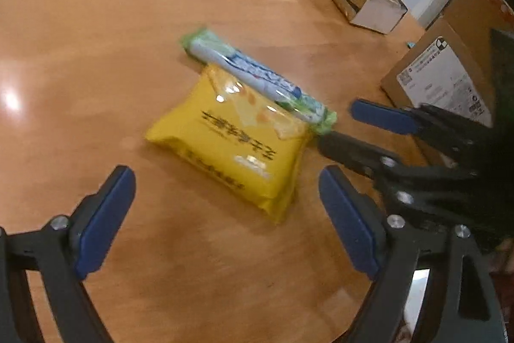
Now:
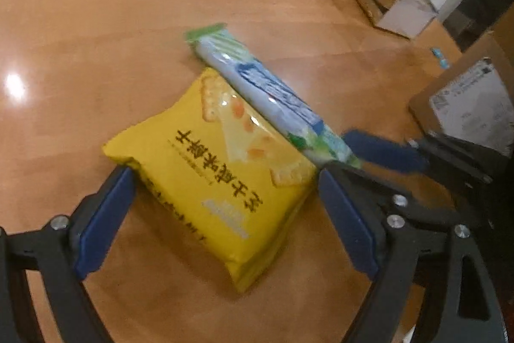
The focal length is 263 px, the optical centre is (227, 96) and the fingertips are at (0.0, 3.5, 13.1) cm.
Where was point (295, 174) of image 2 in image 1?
[292, 129]
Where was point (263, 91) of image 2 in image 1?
[249, 73]
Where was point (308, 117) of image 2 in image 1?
[287, 87]
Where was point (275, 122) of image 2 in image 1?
[265, 94]
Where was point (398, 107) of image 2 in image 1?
[371, 86]
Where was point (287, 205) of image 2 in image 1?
[292, 152]
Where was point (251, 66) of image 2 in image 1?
[236, 56]
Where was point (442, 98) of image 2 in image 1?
[407, 74]
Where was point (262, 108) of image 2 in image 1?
[253, 86]
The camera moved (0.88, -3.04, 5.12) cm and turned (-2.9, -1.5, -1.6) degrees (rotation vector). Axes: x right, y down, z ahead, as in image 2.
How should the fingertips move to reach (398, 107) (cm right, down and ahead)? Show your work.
Match in image 1: (371, 86)
Lens distortion: too large to triangulate
Depth ≈ 21.8 cm
Right of the camera ≈ 16.7 cm
Down from the camera ≈ 1.1 cm
Offset = (right, down, depth) − fingertips = (16.7, 1.1, 21.8) − (0.0, 3.5, 13.1) = (16.7, -2.4, 8.7) cm
Would closing now pinch that exact spot? no
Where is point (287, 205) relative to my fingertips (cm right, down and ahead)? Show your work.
Match in image 1: (292, 152)
Lens distortion: too large to triangulate
Depth ≈ 12.2 cm
Right of the camera ≈ 3.0 cm
Down from the camera ≈ 5.5 cm
Offset = (right, down, depth) − fingertips = (3.0, 5.5, 12.2) − (0.0, 3.5, 13.1) = (3.0, 2.0, -0.9) cm
Would closing now pinch that exact spot? maybe
